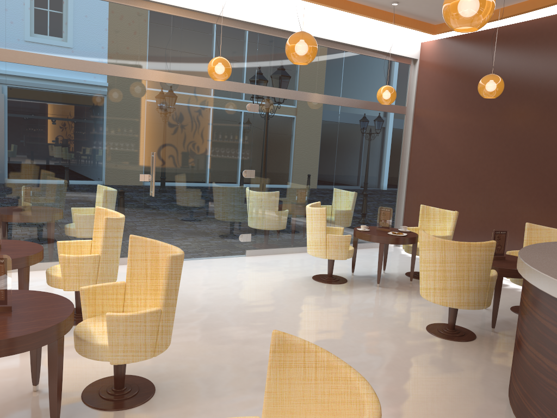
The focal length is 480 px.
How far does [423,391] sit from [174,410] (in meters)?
1.81

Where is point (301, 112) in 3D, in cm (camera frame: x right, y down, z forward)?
(37, -155, 776)

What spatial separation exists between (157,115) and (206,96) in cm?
77

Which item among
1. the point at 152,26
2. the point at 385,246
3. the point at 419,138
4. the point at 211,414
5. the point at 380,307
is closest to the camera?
the point at 211,414

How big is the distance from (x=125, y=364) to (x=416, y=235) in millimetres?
4415

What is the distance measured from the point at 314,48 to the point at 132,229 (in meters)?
3.67

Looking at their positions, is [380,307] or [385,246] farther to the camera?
[385,246]

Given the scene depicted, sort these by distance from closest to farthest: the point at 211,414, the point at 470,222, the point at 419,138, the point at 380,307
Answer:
the point at 211,414, the point at 380,307, the point at 470,222, the point at 419,138

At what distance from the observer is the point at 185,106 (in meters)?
6.75

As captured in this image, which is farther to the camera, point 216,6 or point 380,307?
point 216,6

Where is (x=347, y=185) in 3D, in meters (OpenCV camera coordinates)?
(1.22, -0.41, 8.47)

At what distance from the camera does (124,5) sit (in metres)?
6.15

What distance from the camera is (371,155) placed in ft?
28.4

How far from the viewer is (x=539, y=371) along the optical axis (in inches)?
112

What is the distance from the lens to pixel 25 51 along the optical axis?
5649mm

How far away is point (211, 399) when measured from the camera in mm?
3266

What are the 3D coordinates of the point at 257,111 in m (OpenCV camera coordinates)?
(-0.32, -1.49, 7.34)

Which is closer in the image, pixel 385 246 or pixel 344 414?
pixel 344 414

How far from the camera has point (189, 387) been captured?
3.41 m

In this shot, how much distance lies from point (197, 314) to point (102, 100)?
311 centimetres

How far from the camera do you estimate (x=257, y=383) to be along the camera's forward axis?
139 inches

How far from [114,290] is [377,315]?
114 inches

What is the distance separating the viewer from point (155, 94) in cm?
651
